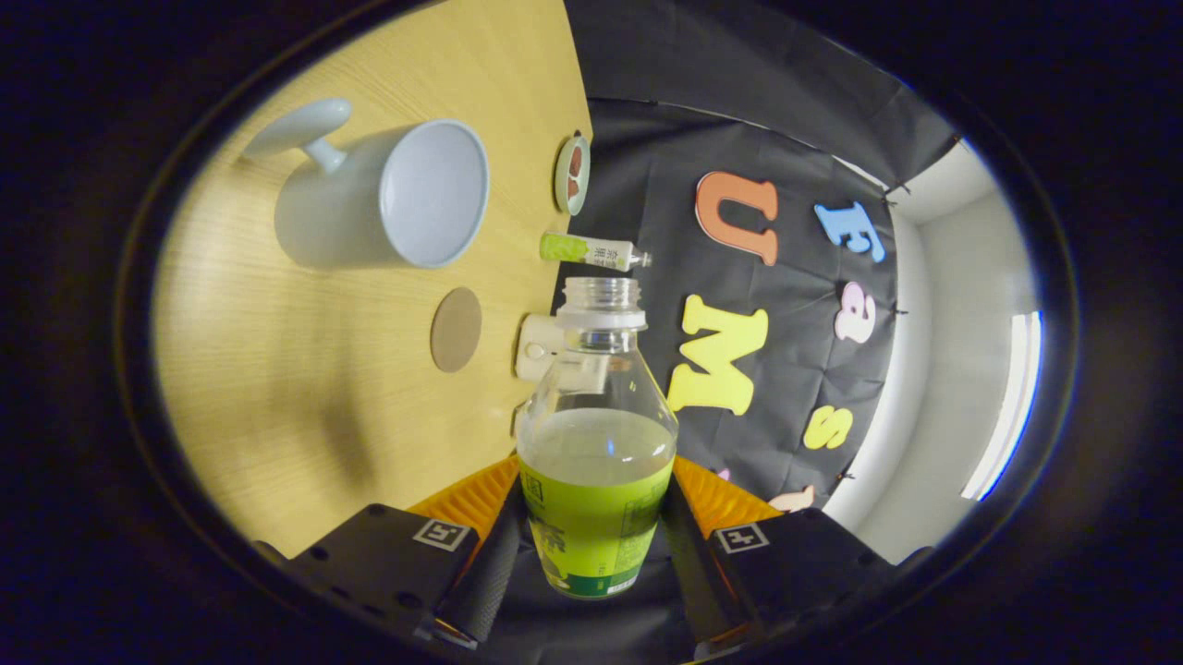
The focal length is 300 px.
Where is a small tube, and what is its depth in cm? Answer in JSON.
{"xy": [591, 249], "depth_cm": 50.5}
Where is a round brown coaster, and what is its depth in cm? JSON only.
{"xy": [456, 329], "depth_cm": 33.1}
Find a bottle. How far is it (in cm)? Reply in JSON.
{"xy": [596, 443], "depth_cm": 9.6}
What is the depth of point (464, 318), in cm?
34.7
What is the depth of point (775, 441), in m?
0.83
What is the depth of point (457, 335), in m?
0.34
